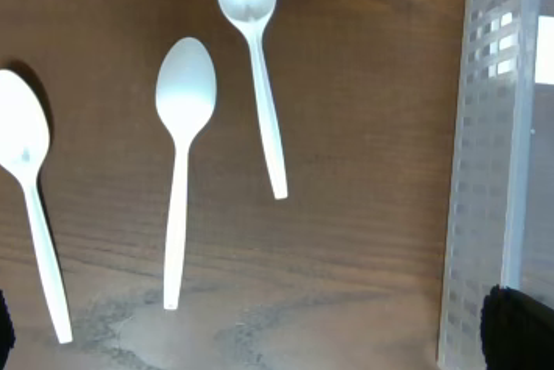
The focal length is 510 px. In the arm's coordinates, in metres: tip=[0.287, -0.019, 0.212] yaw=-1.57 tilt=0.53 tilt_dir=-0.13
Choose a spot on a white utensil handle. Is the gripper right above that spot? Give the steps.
White utensil handle: pixel (50, 270)
Going straight down, the gripper lands at: (208, 213)
Error right in the picture: about -0.096 m
Error up in the picture: about -0.036 m
Picture right, in the arm's axes = (cos(yaw), sin(yaw)) = (cos(-1.57), sin(-1.57)) = (0.001, -1.000)
Picture up, in the arm's axes = (-sin(yaw), cos(yaw)) = (1.000, 0.001)
Move = error right * picture right + error up * picture up = -0.096 * (0.001, -1.000) + (-0.036) * (1.000, 0.001) = (-0.036, 0.096) m
New position = tip + move = (0.287, -0.019) + (-0.036, 0.096) = (0.251, 0.077) m
Length of the move = sqrt((-0.036)^2 + 0.096^2) = 0.103 m
Lined up (within 0.02 m)? 0.103 >= 0.02, so no
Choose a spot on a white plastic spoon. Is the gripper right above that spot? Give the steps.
White plastic spoon: pixel (184, 83)
Going straight down, the gripper lands at: (208, 213)
Error right in the picture: about -0.017 m
Error up in the picture: about 0.081 m
Picture right, in the arm's axes = (cos(yaw), sin(yaw)) = (cos(-1.57), sin(-1.57)) = (0.001, -1.000)
Picture up, in the arm's axes = (-sin(yaw), cos(yaw)) = (1.000, 0.001)
Move = error right * picture right + error up * picture up = -0.017 * (0.001, -1.000) + 0.081 * (1.000, 0.001) = (0.081, 0.017) m
New position = tip + move = (0.287, -0.019) + (0.081, 0.017) = (0.368, -0.002) m
Length of the move = sqrt(0.081^2 + 0.017^2) = 0.083 m
Lined up (within 0.02 m)? 0.083 >= 0.02, so no
